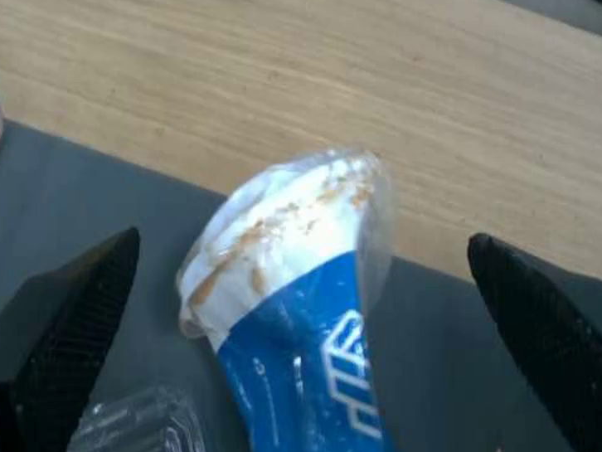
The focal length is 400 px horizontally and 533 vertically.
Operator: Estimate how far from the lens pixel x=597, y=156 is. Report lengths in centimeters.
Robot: 32 centimeters
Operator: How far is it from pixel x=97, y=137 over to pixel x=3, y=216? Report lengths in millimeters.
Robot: 60 millimeters
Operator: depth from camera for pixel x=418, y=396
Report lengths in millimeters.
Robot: 201 millimeters
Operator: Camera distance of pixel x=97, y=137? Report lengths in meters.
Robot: 0.23 meters
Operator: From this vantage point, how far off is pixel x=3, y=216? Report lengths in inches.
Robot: 7 inches
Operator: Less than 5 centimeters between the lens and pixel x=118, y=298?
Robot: no
